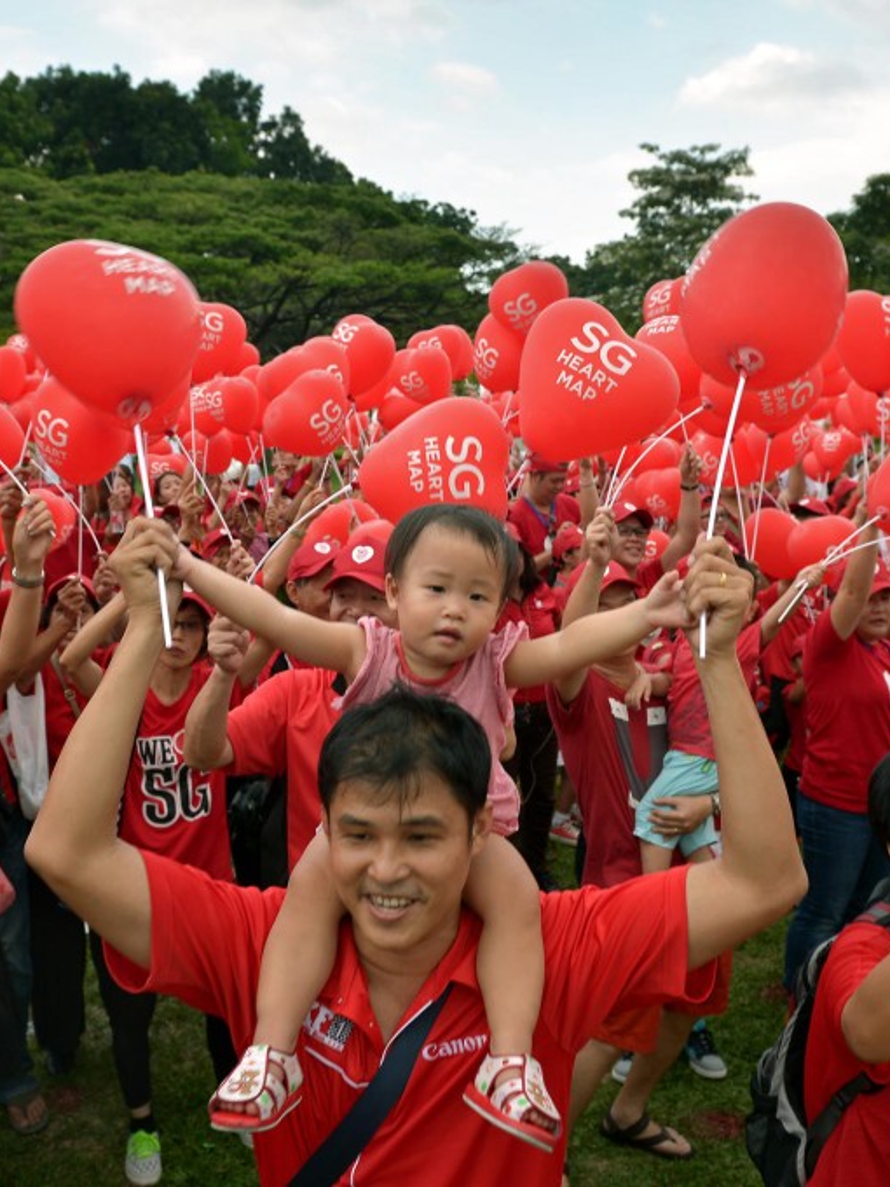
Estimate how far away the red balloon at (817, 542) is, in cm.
500.0
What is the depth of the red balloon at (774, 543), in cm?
546.9
